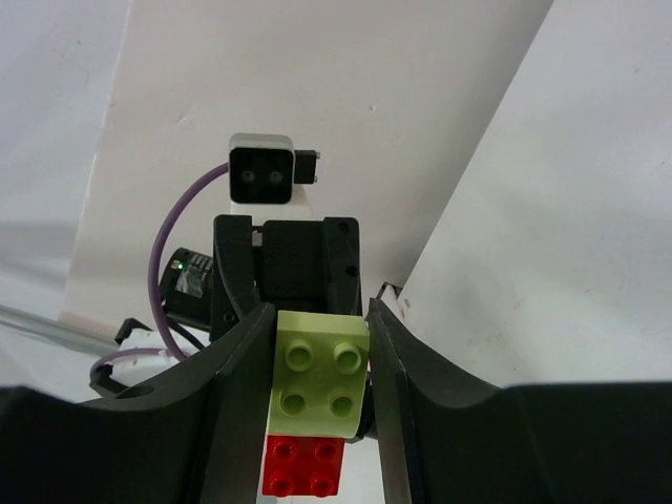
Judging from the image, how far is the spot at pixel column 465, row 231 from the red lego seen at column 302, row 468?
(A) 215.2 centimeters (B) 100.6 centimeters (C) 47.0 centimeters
C
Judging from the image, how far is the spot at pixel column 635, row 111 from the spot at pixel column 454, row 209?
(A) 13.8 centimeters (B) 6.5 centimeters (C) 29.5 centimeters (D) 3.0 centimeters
C
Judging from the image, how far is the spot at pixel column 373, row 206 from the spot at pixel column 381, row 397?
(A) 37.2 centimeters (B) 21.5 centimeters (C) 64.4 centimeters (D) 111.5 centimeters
C
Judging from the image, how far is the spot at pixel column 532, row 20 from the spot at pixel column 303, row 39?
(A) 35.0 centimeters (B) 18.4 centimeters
A
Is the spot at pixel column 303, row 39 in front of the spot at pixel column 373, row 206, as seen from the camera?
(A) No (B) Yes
B
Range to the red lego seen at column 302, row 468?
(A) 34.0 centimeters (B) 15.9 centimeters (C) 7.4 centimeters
B
